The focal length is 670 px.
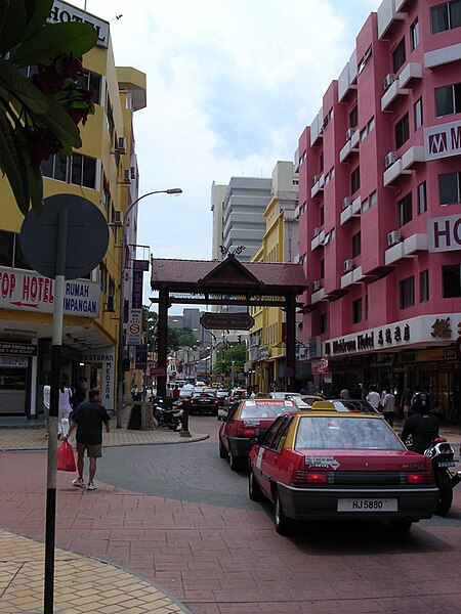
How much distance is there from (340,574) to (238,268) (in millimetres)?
34089

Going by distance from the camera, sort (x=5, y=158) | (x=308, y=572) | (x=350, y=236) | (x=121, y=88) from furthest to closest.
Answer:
1. (x=121, y=88)
2. (x=350, y=236)
3. (x=308, y=572)
4. (x=5, y=158)

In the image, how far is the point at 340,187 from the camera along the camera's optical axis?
41406 mm

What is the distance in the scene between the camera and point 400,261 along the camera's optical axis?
32000mm

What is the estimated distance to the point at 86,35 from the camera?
10.4 ft

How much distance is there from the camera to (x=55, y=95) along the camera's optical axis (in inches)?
130

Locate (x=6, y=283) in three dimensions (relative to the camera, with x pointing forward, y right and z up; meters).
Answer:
(22.33, -7.50, 0.77)

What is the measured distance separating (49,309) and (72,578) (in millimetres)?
17944

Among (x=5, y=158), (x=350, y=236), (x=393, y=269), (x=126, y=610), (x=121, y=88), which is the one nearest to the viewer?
(x=5, y=158)

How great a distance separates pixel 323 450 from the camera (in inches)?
308

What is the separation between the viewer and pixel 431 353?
31.2 m

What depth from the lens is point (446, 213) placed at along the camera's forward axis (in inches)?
1112

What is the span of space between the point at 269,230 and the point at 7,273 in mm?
46931

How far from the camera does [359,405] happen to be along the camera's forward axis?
2045cm

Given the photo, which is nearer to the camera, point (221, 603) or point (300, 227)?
point (221, 603)

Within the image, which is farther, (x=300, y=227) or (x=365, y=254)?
(x=300, y=227)

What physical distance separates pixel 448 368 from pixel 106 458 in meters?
20.3

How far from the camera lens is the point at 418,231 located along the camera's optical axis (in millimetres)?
29578

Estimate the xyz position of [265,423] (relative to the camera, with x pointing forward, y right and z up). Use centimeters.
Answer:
(1385, 73, -242)

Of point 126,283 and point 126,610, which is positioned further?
point 126,283

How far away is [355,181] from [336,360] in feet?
41.3

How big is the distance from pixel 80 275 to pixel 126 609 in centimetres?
259

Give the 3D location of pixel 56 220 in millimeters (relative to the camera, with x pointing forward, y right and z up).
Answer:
(4883, -1272, 634)
